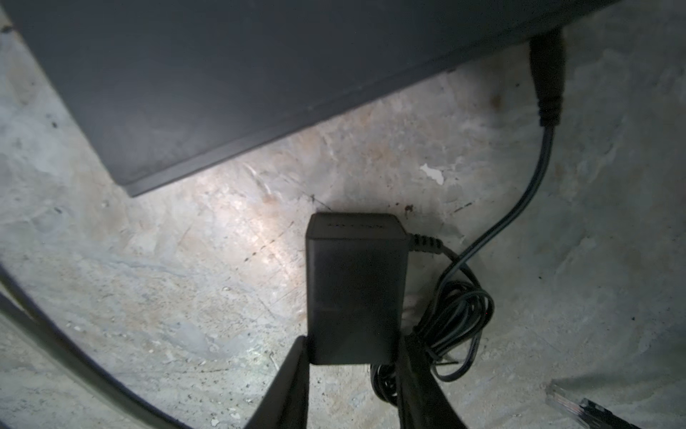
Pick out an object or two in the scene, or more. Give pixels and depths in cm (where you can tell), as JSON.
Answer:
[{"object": "black power adapter", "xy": [356, 286], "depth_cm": 8.4}, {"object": "black barrel plug", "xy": [546, 74], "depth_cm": 7.5}, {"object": "clear network plug", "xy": [563, 397]}]

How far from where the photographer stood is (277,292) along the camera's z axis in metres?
0.110

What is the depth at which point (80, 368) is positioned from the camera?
114 millimetres

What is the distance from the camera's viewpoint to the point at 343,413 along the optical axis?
13.7 centimetres

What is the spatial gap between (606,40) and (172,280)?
190 millimetres

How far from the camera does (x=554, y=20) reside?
0.199ft

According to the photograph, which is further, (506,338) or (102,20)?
(506,338)

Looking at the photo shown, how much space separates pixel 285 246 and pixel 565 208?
0.122 meters

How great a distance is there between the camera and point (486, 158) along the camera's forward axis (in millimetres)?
96

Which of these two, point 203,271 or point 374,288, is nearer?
point 374,288

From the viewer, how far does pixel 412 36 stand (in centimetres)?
6.0

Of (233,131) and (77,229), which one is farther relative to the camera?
(77,229)

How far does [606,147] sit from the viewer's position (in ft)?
0.319

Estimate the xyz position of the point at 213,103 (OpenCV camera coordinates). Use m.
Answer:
(-0.037, -0.026, 0.063)

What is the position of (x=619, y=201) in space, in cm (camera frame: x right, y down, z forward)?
(11.6, -0.4, 10.5)

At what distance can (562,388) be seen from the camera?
135 mm

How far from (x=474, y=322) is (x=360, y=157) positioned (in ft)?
0.270

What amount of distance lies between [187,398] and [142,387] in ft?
0.073
